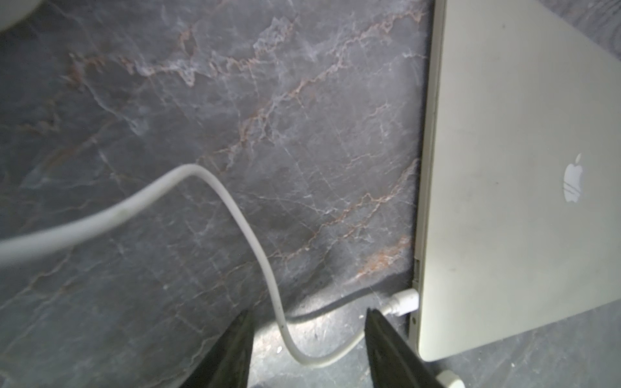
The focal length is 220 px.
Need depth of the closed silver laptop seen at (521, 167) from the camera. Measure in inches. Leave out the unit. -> 5.7
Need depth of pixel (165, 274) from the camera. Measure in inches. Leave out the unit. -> 3.3
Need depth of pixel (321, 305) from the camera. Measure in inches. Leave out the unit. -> 4.4
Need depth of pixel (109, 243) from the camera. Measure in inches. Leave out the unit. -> 3.0
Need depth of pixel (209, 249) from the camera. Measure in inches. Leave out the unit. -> 3.5
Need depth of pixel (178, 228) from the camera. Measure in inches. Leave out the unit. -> 3.3
